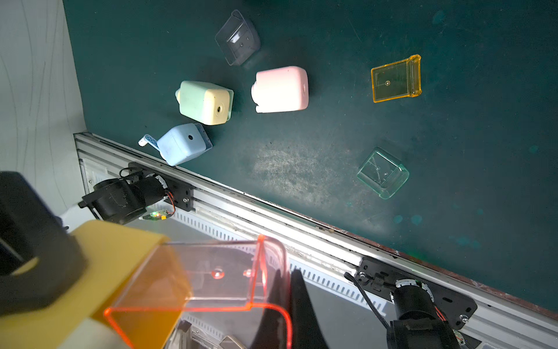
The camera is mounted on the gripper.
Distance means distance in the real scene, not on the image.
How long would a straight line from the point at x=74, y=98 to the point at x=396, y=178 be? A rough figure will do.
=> 81 cm
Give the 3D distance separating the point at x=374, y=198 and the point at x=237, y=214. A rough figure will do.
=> 29 cm
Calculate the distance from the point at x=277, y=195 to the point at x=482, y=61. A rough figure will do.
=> 36 cm
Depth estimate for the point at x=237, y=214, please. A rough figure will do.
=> 45 cm
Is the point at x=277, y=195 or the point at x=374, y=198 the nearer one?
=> the point at x=374, y=198
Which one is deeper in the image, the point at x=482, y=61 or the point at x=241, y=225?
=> the point at x=241, y=225
